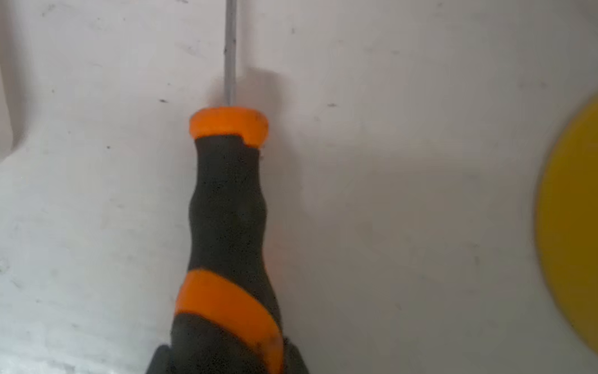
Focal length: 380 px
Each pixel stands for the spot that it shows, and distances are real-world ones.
how far point x=362, y=196 from point x=441, y=250
Tell me briefly.
=> The distance of point x=362, y=196 from point x=441, y=250 is about 24 mm.
In this picture, how far from the camera is point x=362, y=196? Tell me briefly.
=> The range from the camera to point x=362, y=196 is 107 mm.
Can you estimate how far point x=470, y=73 is from point x=125, y=250? Tell me briefly.
=> Going straight from point x=125, y=250 to point x=470, y=73 covers 104 mm.
Now find how far point x=481, y=25 is from point x=293, y=168. Answer in a sentence.
=> The actual distance between point x=293, y=168 and point x=481, y=25 is close to 62 mm.
